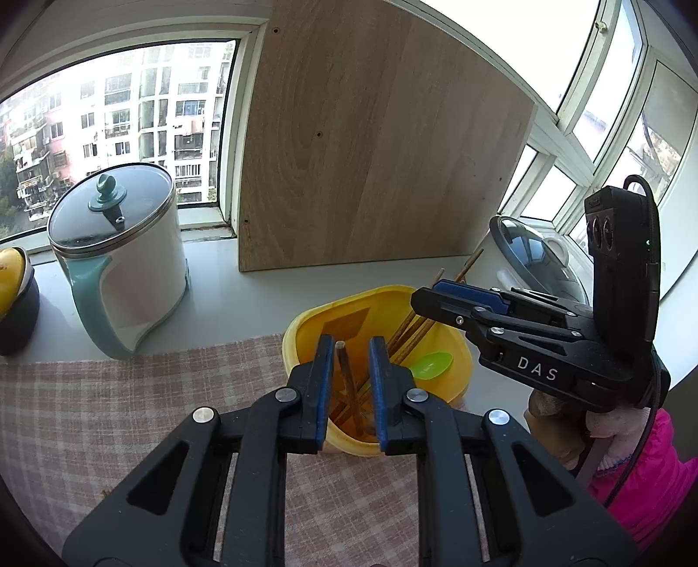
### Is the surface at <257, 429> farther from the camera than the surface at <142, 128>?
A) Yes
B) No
B) No

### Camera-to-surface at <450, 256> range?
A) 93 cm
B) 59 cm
B) 59 cm

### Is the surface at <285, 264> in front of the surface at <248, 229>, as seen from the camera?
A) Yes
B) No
B) No

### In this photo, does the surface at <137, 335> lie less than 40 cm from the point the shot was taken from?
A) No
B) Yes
B) Yes

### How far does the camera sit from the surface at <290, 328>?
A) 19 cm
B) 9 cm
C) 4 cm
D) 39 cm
A) 19 cm

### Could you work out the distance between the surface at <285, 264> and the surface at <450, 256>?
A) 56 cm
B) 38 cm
B) 38 cm

